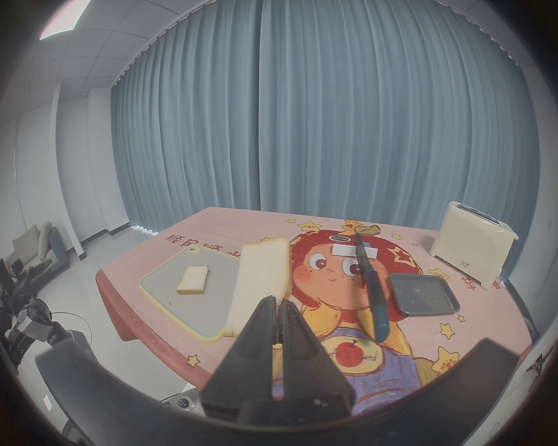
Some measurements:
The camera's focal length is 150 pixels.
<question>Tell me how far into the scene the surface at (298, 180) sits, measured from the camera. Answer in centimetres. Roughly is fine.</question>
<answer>About 107cm from the camera.</answer>
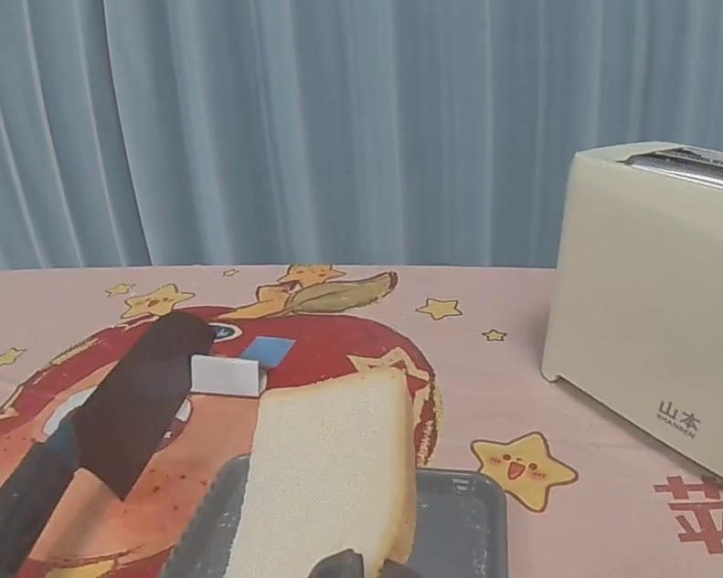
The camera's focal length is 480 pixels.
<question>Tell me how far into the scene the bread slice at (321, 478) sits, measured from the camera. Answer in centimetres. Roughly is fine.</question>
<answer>About 10cm from the camera.</answer>
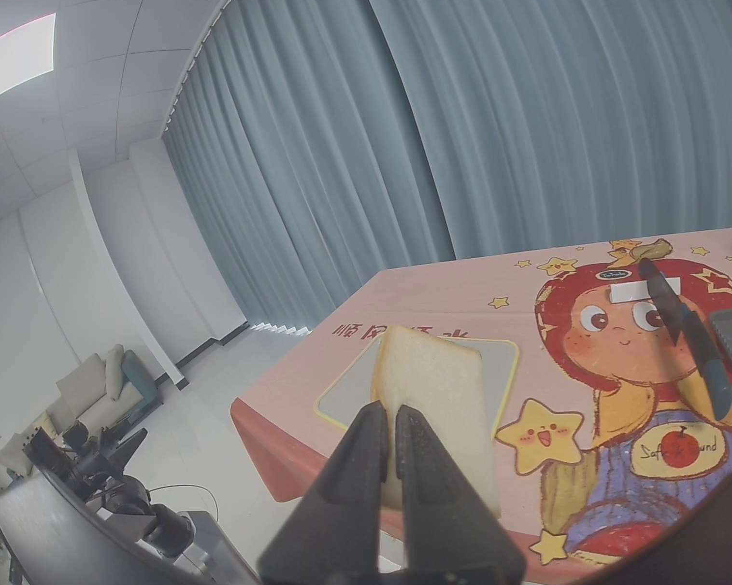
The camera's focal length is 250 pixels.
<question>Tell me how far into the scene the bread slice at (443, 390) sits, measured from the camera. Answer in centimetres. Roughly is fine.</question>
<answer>About 10cm from the camera.</answer>
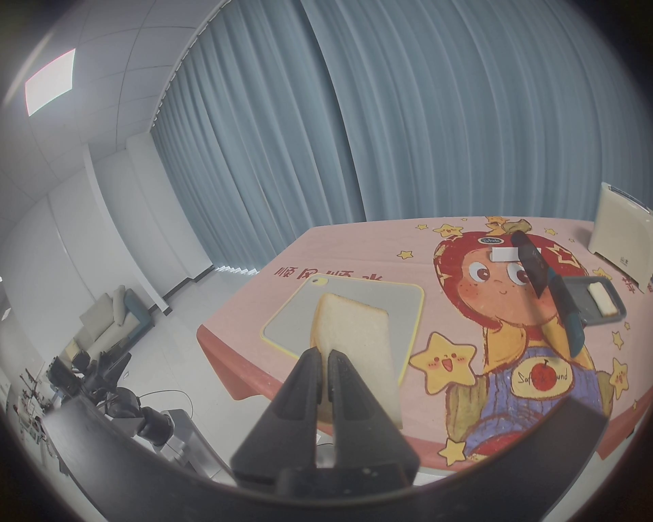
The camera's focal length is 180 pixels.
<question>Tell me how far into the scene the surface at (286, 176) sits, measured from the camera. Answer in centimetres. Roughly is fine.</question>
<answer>About 128cm from the camera.</answer>
